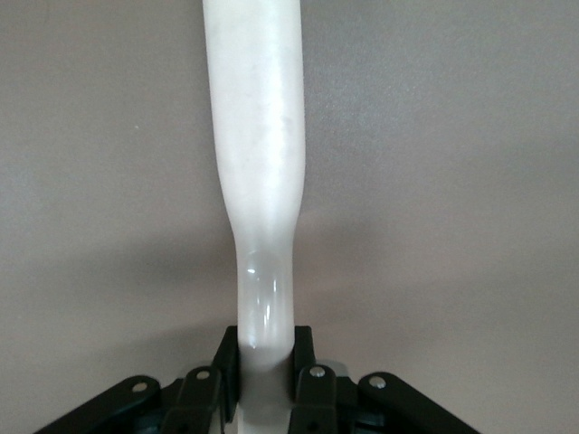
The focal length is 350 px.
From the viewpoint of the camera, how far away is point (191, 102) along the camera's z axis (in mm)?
187

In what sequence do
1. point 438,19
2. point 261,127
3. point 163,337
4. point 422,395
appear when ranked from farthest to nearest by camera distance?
point 163,337 > point 438,19 > point 261,127 > point 422,395

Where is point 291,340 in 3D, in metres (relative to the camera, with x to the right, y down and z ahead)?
(0.000, 0.053, 0.153)

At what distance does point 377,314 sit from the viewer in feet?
0.663

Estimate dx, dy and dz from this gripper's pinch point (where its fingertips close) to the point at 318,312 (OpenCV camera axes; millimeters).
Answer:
(26, -5, 39)

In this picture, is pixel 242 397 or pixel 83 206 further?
pixel 83 206

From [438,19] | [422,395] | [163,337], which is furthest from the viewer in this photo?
[163,337]

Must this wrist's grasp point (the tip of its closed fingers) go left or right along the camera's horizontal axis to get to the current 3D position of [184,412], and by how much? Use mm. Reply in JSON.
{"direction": "left", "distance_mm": 18}

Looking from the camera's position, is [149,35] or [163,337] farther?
[163,337]

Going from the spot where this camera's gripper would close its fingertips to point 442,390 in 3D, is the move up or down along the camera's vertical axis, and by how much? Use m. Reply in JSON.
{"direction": "down", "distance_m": 0.043}

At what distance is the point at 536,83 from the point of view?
0.600ft

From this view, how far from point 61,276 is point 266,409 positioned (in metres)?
0.143

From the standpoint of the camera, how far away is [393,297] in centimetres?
20.1

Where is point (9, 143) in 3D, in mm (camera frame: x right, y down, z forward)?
(-157, -42, 193)

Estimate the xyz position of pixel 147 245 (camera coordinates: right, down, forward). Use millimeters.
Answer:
(-82, 15, 199)

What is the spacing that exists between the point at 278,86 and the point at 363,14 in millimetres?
72

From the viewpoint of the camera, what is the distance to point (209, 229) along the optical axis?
7.77 inches

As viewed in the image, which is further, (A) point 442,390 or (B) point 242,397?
(A) point 442,390

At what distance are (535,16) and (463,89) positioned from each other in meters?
0.049

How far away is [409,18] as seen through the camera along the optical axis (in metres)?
0.180

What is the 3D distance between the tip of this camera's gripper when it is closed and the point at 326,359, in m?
0.058

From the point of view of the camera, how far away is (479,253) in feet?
0.643

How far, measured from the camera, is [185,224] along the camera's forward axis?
0.647 ft

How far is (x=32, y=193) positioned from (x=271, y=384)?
170 mm

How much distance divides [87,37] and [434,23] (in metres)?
0.183

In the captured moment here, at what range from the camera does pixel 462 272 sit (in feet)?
0.649

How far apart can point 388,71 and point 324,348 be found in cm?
15.9
